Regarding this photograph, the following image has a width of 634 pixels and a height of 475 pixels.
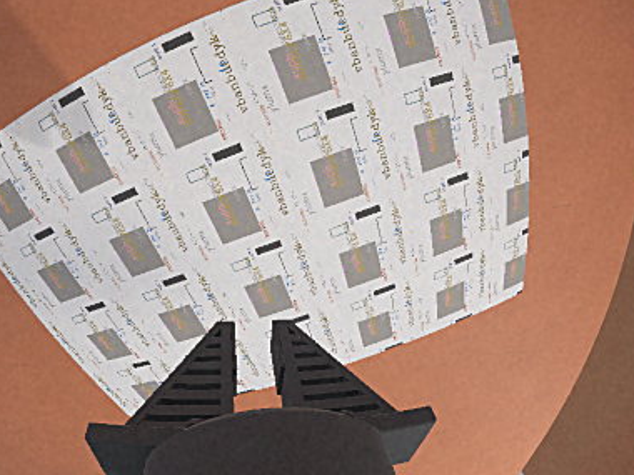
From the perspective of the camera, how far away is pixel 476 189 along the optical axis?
0.612ft

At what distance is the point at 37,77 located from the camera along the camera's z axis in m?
0.114

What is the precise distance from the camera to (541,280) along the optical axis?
9.35 inches

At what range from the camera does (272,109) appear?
0.146m

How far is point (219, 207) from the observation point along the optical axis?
16.3cm

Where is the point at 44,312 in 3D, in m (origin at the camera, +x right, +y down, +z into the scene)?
(-0.155, 0.045, 0.170)

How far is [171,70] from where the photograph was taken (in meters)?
0.129

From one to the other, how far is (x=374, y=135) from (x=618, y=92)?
182mm

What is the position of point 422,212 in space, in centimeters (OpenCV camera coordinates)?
(5.5, -1.3, 18.7)

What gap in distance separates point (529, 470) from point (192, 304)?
1.177 meters

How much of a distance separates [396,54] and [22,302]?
0.236 metres

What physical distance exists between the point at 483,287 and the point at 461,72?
0.435ft

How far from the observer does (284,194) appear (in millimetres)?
166

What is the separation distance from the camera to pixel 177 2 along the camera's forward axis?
0.381 feet

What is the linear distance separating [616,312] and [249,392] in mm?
633

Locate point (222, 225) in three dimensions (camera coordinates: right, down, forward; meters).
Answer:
(-0.043, -0.005, 0.168)

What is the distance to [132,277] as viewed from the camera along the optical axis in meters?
0.171
